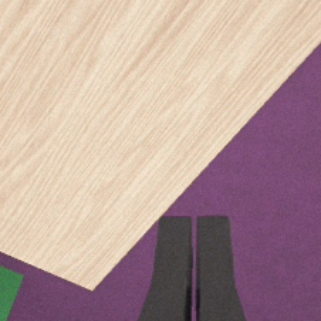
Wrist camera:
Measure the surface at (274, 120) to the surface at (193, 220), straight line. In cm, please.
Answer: It's about 44.4 cm.
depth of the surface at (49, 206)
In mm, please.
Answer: The camera is 502 mm from the surface at (49, 206).
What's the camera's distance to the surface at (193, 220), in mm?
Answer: Maybe 1470 mm.
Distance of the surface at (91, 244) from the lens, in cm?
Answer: 53.4 cm from the camera.
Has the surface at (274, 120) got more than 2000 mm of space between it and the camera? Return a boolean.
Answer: False
